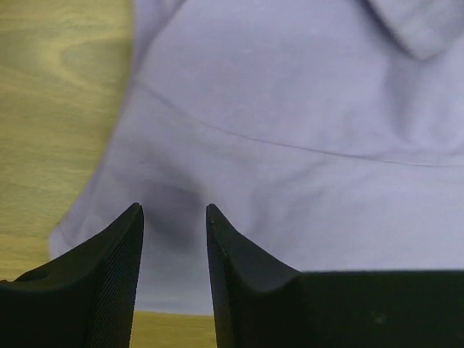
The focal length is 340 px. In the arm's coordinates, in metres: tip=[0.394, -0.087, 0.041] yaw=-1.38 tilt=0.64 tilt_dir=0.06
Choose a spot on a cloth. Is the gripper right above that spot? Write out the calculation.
Cloth: at (281, 104)
Going straight down, the gripper lands at: (170, 199)
Offset right in the image ~ 0.050 m
Offset up in the image ~ 0.045 m
Image right, in the arm's axes = (cos(yaw), sin(yaw)) = (cos(-1.38), sin(-1.38)) = (0.190, -0.982)
Image up, in the arm's axes = (-sin(yaw), cos(yaw)) = (0.982, 0.190)
Move = offset right * image right + offset up * image up = 0.050 * (0.190, -0.982) + 0.045 * (0.982, 0.190) = (0.054, -0.041) m
Target = tip + move = (0.394, -0.087) + (0.054, -0.041) = (0.448, -0.128) m
Distance to move = sqrt(0.054**2 + (-0.041)**2) = 0.068 m
Lined up (within 0.02 m)? 0.068 >= 0.02, so no
